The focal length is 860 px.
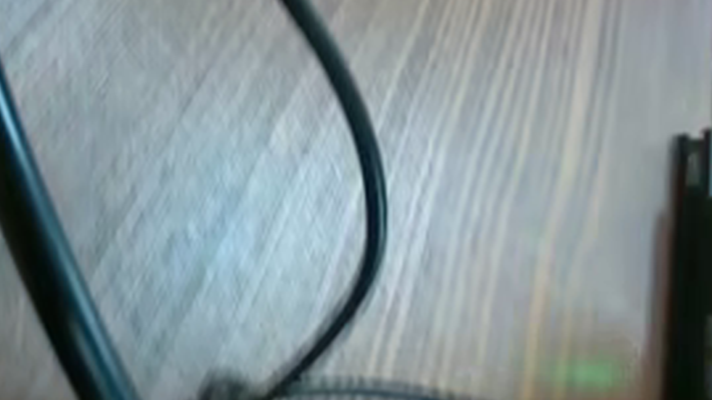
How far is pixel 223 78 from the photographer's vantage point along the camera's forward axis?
21.0cm

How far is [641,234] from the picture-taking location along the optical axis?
426mm

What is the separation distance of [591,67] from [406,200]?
0.186 m

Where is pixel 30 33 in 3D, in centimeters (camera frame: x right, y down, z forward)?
(-6.5, -3.4, 16.7)

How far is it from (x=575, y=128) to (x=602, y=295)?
72mm

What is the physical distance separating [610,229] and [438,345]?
160 mm

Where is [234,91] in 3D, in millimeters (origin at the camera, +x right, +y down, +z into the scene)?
(-31, -27, 213)

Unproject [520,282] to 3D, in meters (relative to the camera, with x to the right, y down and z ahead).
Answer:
(0.058, 0.030, 0.317)

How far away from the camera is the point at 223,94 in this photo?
0.686 feet

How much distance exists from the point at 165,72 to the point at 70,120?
0.031 metres

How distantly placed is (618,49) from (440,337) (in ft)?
0.784

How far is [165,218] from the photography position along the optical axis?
186 mm

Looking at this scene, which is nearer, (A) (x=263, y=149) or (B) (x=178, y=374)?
(B) (x=178, y=374)

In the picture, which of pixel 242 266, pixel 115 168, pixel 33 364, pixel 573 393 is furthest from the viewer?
pixel 573 393

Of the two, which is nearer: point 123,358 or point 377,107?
point 123,358

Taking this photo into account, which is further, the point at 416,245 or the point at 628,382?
the point at 628,382

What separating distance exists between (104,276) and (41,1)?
5.8 centimetres

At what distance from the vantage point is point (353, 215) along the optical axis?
0.242m

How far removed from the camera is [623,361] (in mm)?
380

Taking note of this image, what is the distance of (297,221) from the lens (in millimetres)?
223

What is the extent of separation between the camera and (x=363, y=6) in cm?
26.7

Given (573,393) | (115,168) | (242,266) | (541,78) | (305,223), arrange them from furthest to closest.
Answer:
(541,78), (573,393), (305,223), (242,266), (115,168)

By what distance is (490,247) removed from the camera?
0.303 metres
